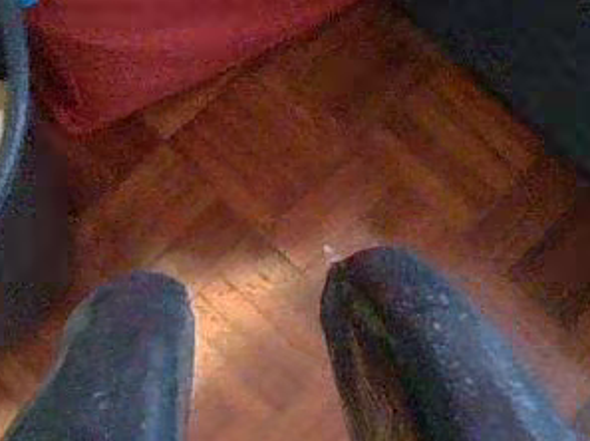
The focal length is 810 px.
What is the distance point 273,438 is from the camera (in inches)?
26.02

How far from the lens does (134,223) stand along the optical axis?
70.8 cm

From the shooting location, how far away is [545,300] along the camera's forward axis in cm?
70.9

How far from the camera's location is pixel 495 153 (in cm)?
74.0

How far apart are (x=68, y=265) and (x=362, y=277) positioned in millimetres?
614

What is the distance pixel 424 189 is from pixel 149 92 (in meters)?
0.257

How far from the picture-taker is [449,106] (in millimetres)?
750

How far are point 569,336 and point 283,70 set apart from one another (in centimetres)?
35.0

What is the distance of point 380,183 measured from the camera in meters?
0.728

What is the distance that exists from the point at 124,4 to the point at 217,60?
14.4 cm

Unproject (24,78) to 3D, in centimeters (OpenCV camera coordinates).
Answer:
(-14.3, -7.5, 42.6)

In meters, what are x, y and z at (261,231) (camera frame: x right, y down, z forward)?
(-0.030, 0.011, 0.711)

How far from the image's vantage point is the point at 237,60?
2.385 feet

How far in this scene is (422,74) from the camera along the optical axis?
0.756 m

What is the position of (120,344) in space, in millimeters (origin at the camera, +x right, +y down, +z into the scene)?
(-16, 11, 71)

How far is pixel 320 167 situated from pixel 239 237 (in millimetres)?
97

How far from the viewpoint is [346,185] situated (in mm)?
726
